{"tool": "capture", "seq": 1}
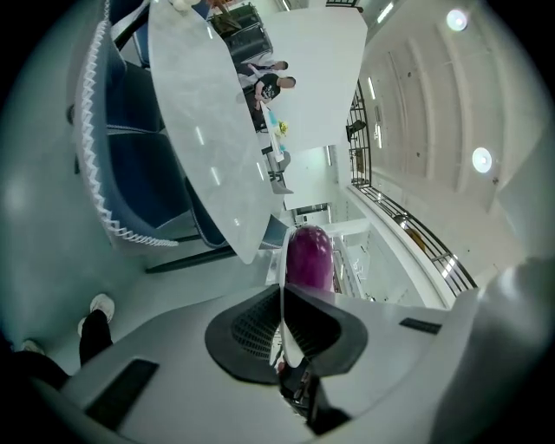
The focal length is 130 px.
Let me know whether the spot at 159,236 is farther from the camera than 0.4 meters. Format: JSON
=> {"value": true}
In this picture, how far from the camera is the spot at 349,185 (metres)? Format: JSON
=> {"value_m": 4.77}
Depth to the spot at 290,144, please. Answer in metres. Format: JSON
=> {"value_m": 2.97}
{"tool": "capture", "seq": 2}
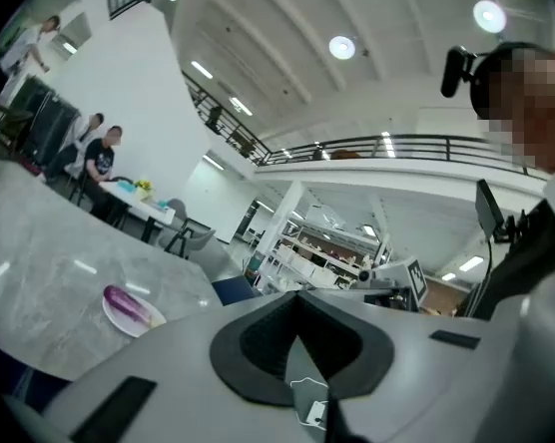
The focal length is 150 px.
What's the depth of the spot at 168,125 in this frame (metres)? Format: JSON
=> {"value_m": 2.33}
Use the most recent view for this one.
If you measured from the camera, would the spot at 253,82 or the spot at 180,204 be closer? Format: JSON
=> {"value": "spot at 180,204"}
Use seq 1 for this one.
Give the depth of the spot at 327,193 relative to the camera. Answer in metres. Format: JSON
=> {"value_m": 6.14}
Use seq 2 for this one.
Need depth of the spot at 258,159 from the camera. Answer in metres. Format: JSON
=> {"value_m": 5.54}
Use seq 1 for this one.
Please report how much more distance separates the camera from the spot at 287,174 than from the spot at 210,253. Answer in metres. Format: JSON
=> {"value_m": 5.31}
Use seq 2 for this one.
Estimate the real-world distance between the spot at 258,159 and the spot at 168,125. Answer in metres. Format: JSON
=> {"value_m": 3.55}
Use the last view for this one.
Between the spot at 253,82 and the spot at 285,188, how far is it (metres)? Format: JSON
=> {"value_m": 5.15}
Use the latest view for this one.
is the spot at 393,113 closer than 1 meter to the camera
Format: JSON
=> {"value": false}
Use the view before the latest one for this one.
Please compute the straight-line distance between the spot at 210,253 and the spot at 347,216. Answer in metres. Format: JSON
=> {"value_m": 5.49}
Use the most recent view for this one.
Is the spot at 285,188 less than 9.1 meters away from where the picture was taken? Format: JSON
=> {"value": true}
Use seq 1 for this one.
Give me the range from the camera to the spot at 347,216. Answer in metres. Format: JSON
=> {"value_m": 5.01}
